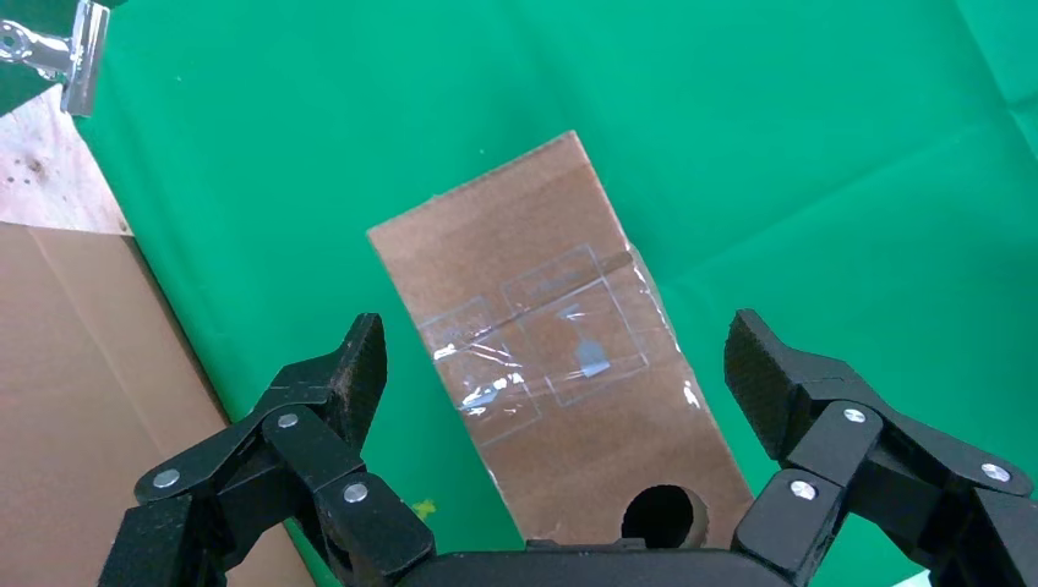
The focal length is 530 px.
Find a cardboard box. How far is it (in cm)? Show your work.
Location: (517, 268)
Edge pixels: (469, 428), (669, 328)
Size in pixels = √((669 − 469)² + (428 − 328)²) = 224 px
True size ≈ 5.1 cm
Depth = focal length × true size / size in pixels = 530 × 5.1 / 224 = 12.1 cm
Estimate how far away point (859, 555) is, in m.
0.392
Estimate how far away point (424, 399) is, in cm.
36.7
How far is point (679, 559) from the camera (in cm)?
7.1
